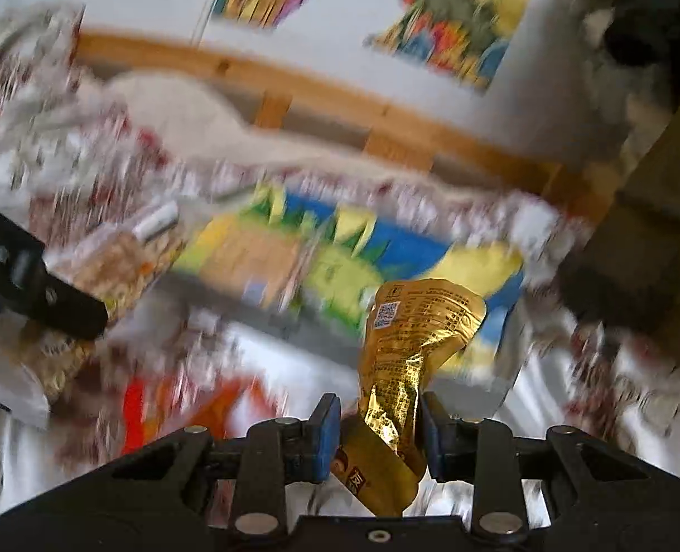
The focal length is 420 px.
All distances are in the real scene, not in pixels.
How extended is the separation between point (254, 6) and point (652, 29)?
0.63 m

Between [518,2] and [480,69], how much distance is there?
0.537 ft

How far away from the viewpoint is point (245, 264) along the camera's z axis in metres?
0.36

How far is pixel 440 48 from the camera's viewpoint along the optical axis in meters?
0.65

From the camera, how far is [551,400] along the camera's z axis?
1.043 ft

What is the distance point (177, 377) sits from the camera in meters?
0.25

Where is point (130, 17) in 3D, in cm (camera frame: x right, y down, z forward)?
(-42.2, -51.0, 62.6)

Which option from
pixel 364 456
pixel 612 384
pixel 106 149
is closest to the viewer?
pixel 364 456

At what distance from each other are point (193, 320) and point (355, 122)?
0.47 meters

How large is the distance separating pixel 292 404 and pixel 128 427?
10.7 cm

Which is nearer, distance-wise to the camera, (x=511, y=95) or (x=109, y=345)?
(x=109, y=345)

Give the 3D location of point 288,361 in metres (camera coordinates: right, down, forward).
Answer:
(-0.037, 0.060, 0.291)

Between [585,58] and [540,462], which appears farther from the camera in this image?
[585,58]

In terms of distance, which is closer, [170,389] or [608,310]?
[170,389]

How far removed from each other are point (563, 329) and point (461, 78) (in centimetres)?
52.0

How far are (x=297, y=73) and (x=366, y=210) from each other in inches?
10.91

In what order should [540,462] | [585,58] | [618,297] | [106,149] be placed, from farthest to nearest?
[585,58] → [106,149] → [618,297] → [540,462]

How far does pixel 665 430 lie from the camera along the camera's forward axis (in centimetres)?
21.5

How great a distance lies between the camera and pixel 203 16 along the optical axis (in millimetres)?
637

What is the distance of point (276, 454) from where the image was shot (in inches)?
3.10

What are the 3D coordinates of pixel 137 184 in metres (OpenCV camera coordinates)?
(-0.257, -0.118, 0.476)

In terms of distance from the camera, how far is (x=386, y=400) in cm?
13.4

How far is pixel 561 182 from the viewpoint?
654mm
